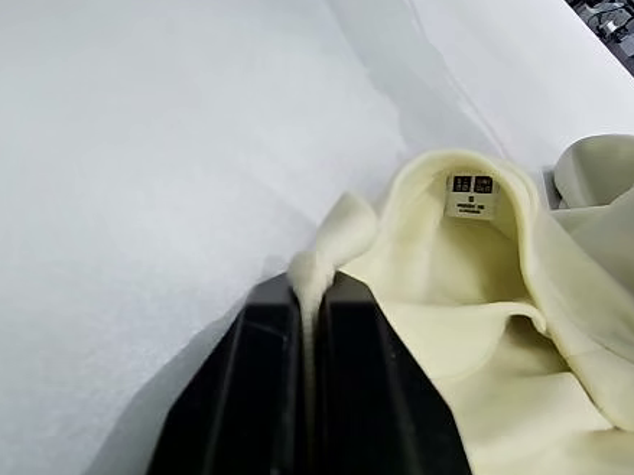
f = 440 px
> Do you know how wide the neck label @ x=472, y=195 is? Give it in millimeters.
14 millimeters
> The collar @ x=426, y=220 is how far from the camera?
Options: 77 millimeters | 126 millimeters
126 millimeters
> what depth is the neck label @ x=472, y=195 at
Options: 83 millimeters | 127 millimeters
127 millimeters
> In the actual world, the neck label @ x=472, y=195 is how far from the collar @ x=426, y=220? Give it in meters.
0.016 meters
